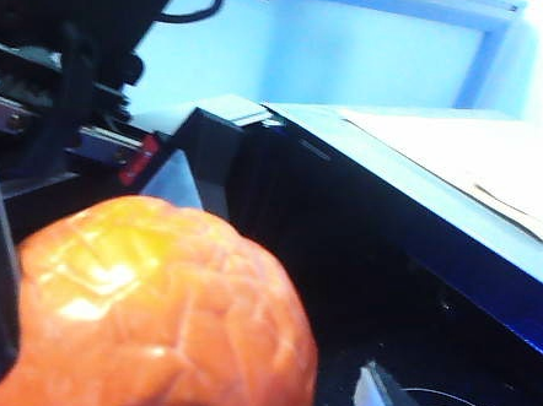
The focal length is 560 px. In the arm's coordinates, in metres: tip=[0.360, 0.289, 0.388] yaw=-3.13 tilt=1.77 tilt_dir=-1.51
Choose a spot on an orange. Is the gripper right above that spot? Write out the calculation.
Orange: at (129, 329)
Going straight down, the gripper lands at: (145, 372)
Error right in the picture ≈ -0.004 m
Error up in the picture ≈ -0.003 m
Picture right, in the arm's axes = (cos(yaw), sin(yaw)) = (cos(-3.13), sin(-3.13)) = (-1.000, -0.012)
Picture up, in the arm's axes = (-sin(yaw), cos(yaw)) = (0.012, -1.000)
Move = error right × picture right + error up × picture up = -0.004 × (-1.000, -0.012) + (-0.003) × (0.012, -1.000) = (0.004, 0.003) m
Target = tip + move = (0.360, 0.289) + (0.004, 0.003) = (0.364, 0.292) m
Distance to move = √(0.004² + 0.003²) = 0.005 m
Lined up (within 0.02 m)? 0.005 < 0.02, so yes
